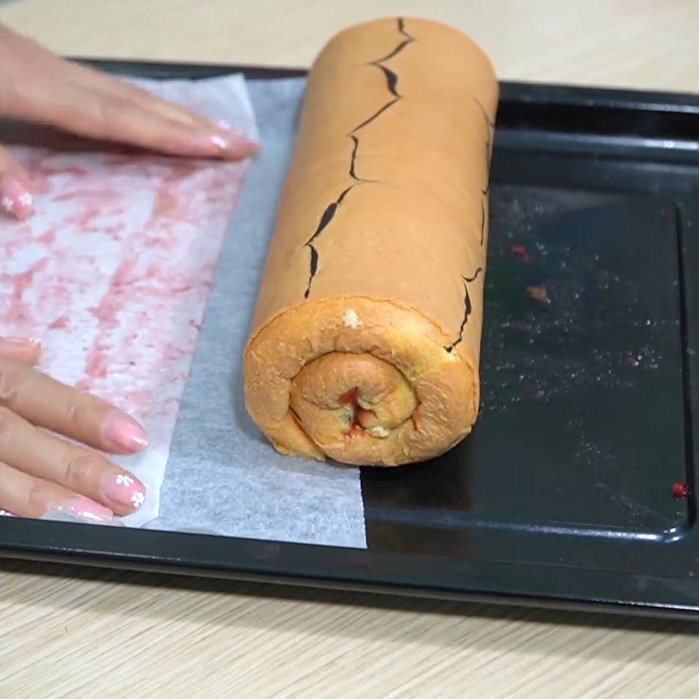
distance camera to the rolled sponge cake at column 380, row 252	68 cm
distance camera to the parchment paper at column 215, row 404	74 cm
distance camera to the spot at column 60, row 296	79 cm
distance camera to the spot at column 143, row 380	75 cm
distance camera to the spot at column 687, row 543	68 cm
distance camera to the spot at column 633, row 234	82 cm
